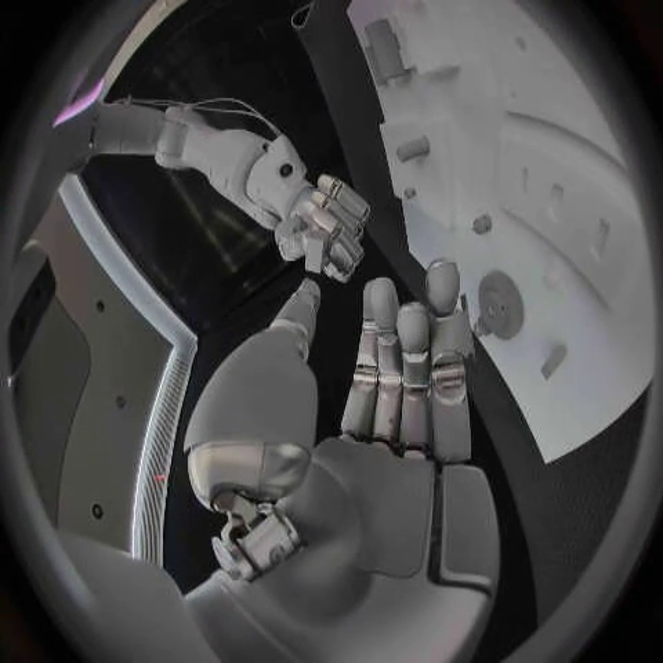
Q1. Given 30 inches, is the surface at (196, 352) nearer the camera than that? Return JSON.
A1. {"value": false}

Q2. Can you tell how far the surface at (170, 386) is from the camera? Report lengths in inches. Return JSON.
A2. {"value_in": 52.7}

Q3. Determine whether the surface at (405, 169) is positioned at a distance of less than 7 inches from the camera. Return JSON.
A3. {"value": false}

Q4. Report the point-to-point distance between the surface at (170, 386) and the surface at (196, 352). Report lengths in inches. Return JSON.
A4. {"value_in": 16.4}

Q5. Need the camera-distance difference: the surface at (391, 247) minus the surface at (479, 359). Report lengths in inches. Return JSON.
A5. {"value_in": 11.4}

